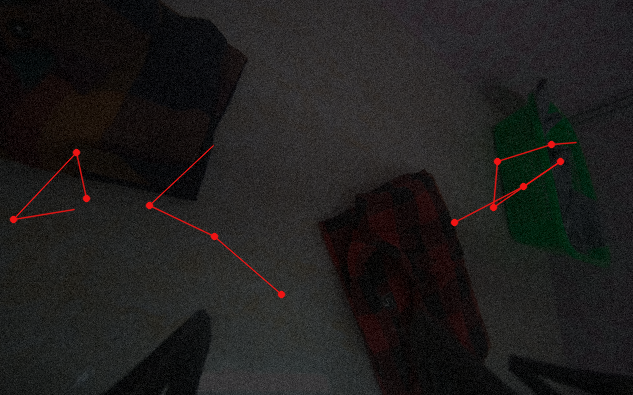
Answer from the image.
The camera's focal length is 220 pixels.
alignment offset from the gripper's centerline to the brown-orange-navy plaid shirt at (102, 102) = Left by 166 mm and up by 72 mm
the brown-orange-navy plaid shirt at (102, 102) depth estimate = 180 mm
